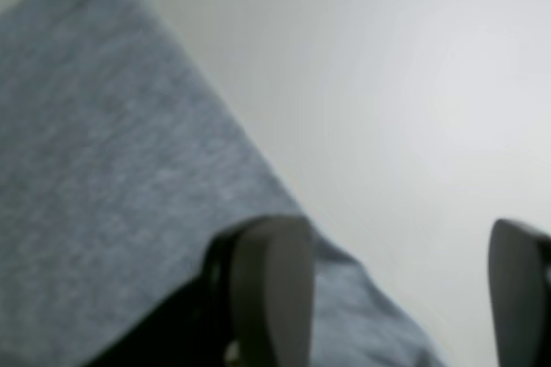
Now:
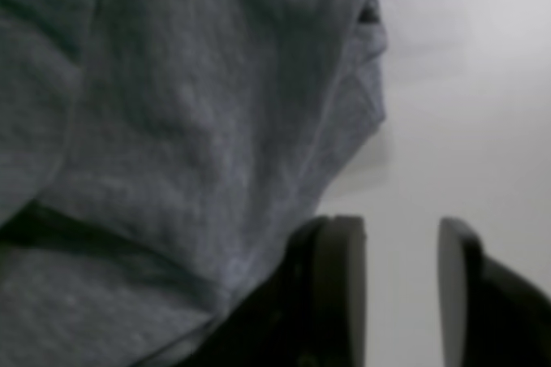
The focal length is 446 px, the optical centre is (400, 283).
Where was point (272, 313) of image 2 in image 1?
on the gripper
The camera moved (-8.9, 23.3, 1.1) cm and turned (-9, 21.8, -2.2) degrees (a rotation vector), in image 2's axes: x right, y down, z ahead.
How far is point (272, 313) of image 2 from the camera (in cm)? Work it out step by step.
In image 1: it moves with the camera, so can't triangulate
Depth: about 8.2 cm
